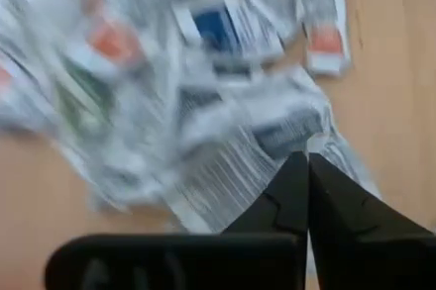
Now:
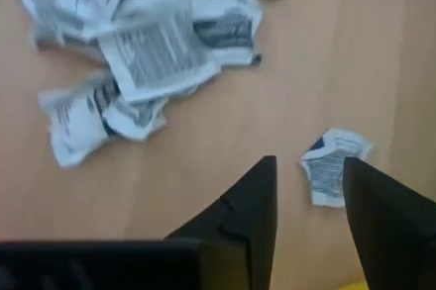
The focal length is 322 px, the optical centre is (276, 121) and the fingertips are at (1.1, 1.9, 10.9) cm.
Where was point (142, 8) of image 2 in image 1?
[198, 139]
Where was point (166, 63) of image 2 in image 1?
[241, 196]
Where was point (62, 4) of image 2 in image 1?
[113, 162]
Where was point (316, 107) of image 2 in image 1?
[420, 193]
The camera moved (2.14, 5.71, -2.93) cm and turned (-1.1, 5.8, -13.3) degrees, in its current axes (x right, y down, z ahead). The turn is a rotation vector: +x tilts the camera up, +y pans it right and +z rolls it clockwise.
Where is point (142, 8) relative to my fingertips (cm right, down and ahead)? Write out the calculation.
In image 1: (198, 139)
Lens distortion: small
Corrected for the turn = (198, 139) rotated by (1.1, -5.8, 13.3) degrees = (161, 110)
Shift in y = 110 - 8 = 102 px
Pixels from centre = 110 - 121 = -11 px
Depth = (focal length × move down - pixels from centre × move ahead) / shift = (322 × 5.71 - (-11) × (-2.93)) / 102 = (1838.62 - 32.23) / 102 = 1806.39 / 102 = 17.7 cm
Right of the camera ≈ -7.5 cm
Down from the camera ≈ -6.3 cm
Offset = (right, down, depth) - fingertips = (-7.5, -6.3, 17.7) - (1.1, 1.9, 10.9) = (-8.6, -8.2, 6.8) cm
If I closed now, would that point be between the fingertips? no
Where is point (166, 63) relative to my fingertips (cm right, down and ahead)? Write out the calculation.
In image 1: (241, 196)
Lens distortion: small
Corrected for the turn = (241, 196) rotated by (1.1, -5.8, 13.3) degrees = (192, 177)
Shift in y = 177 - 63 = 114 px
Pixels from centre = 177 - 121 = 56 px
Depth = (focal length × move down - pixels from centre × move ahead) / shift = (322 × 5.71 - 56 × (-2.93)) / 114 = (1838.62 - (-164.08)) / 114 = 2002.7 / 114 = 17.6 cm
Right of the camera = (x - centre x) × depth / focal length = (166 - 276) × 17.6 / 322 = -6.0 cm
Down from the camera = (y - centre y) × depth / focal length = (63 - 121) × 17.6 / 322 = -3.2 cm
Offset = (right, down, depth) - fingertips = (-6.0, -3.2, 17.6) - (1.1, 1.9, 10.9) = (-7.1, -5.1, 6.7) cm
If I closed now, would that point be between the fingertips? no
